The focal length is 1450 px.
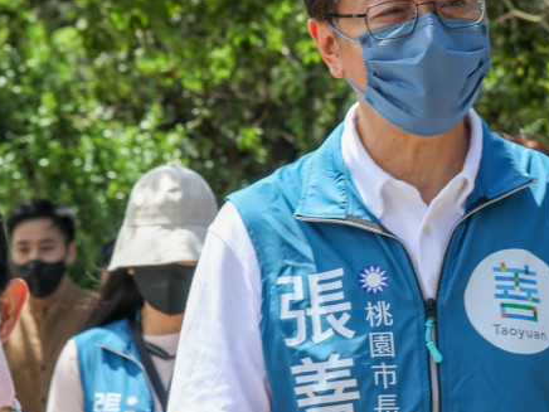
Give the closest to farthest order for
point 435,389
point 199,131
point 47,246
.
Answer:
point 435,389
point 47,246
point 199,131

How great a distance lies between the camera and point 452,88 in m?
2.38

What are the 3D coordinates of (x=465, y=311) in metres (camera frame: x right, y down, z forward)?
(0.29, 0.16, 2.22)

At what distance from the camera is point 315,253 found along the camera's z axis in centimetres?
230

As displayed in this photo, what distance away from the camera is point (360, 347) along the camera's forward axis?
221 centimetres

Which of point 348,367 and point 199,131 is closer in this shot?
point 348,367

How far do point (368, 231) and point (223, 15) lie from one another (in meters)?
6.68

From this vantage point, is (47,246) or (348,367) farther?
(47,246)

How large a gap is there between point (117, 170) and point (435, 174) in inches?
388

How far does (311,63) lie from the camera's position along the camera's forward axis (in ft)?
38.2

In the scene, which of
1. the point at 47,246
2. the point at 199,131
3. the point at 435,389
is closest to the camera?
the point at 435,389

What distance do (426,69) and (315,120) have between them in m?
10.2

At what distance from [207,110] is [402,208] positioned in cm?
1154

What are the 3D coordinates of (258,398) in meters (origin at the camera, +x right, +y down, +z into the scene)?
(-0.02, 0.30, 2.29)

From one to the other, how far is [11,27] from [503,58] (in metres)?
3.76

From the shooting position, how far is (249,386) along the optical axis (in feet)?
7.50

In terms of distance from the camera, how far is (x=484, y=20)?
8.05 ft

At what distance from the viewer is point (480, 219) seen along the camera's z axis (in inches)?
90.8

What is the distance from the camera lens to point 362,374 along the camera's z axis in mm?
2201

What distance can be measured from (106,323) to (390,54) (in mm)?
2085

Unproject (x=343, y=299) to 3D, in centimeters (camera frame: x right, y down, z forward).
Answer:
(11, 14, 225)

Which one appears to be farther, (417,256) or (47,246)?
(47,246)

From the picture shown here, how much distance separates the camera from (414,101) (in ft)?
7.76
